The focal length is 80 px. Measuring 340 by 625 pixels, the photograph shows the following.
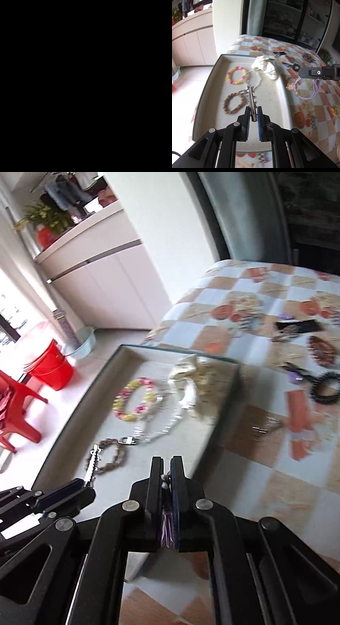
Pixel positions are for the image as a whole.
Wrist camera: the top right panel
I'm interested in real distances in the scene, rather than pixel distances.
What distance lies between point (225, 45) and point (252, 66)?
23.03 inches

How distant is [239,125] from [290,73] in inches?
11.78

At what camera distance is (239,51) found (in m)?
0.364

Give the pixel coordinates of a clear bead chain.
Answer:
[259,80]

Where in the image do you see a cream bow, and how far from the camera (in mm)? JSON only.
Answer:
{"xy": [269, 68], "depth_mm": 235}

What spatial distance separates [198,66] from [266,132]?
1.430 m

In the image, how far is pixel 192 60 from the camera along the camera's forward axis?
0.905 m

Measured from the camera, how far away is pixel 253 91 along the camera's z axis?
14.4 centimetres

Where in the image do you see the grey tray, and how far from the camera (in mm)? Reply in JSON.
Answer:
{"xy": [272, 98], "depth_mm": 219}

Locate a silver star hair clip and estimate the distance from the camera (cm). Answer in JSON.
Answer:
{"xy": [251, 98], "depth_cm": 13.1}

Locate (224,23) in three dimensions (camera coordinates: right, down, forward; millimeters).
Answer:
(-264, -526, 503)

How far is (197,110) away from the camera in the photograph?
5.12 inches

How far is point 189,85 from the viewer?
2.731 feet

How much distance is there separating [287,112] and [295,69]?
0.757ft

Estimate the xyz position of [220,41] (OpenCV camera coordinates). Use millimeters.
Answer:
(-336, -418, 636)

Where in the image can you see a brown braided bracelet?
(234, 103)

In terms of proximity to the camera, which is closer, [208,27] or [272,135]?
[272,135]

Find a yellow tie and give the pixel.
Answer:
(334, 111)

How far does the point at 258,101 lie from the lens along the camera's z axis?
0.204 metres

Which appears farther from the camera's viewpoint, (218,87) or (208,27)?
(208,27)

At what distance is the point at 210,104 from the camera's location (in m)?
0.176

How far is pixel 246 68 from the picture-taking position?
0.918 ft

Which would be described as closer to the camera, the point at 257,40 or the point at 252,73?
the point at 252,73
